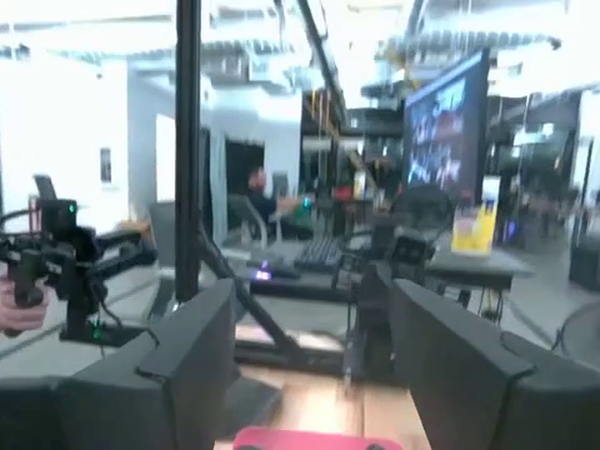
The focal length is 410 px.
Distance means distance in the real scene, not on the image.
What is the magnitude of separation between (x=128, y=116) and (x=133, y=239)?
398.5cm

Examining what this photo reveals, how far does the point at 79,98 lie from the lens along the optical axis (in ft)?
14.11

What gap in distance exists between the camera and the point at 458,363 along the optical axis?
75 mm

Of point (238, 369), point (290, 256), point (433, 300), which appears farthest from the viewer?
point (290, 256)

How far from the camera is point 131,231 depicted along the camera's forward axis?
99.9 cm

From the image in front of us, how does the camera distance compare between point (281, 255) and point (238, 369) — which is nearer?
point (238, 369)

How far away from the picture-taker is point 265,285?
1.08m

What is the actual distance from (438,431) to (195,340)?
5.3 centimetres

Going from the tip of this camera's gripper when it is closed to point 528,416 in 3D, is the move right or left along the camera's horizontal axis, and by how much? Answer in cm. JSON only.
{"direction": "right", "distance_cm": 2.7}

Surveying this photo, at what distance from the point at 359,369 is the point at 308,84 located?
14.158 feet

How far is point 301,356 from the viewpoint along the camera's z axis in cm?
76.4

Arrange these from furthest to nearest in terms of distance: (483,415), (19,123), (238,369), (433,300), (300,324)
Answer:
1. (19,123)
2. (300,324)
3. (238,369)
4. (433,300)
5. (483,415)

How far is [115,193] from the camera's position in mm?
4516

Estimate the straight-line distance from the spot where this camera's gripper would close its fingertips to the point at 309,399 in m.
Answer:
0.61

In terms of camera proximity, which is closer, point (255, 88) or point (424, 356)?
point (424, 356)

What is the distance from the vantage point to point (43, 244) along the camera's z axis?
2.385 ft

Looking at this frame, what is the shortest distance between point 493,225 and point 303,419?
794mm

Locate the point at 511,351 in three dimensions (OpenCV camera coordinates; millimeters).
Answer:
(35, 21, 68)

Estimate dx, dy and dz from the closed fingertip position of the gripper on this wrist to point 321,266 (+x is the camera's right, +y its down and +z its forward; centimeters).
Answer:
(5.8, 10.6, 110.0)

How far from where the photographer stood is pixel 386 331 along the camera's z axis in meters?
0.73

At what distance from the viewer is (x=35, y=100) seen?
4.18m

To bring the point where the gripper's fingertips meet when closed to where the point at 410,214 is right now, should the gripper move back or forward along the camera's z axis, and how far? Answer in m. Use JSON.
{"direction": "forward", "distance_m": 0.516}

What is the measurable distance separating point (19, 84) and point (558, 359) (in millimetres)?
5283

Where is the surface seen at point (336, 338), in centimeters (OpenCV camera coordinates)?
(7.7, 24.2, 86.7)

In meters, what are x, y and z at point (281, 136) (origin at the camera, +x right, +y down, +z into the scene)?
(-0.215, -1.015, 4.674)

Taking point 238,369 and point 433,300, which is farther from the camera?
point 238,369

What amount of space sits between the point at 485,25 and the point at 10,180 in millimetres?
5033
